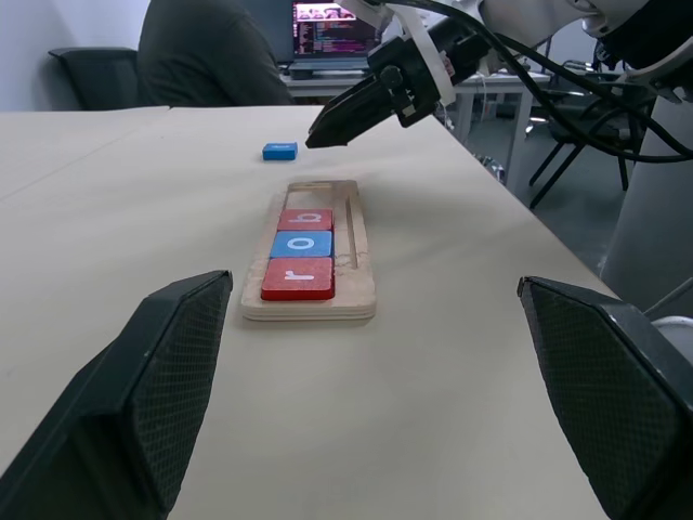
| farther of the tray at (308, 254) and the point at (356, 222) | The point at (356, 222) |
| closest between the point at (626, 21) and the point at (155, 416) | The point at (155, 416) |
| closer one (the point at (249, 306), the point at (135, 319)) | The point at (135, 319) |
| depth at the point at (272, 177) | 14.0 inches |
| the point at (545, 348) depth estimate | 3.6 inches |
| the tray at (308, 254) / the point at (272, 177) distance | 6.2 inches |
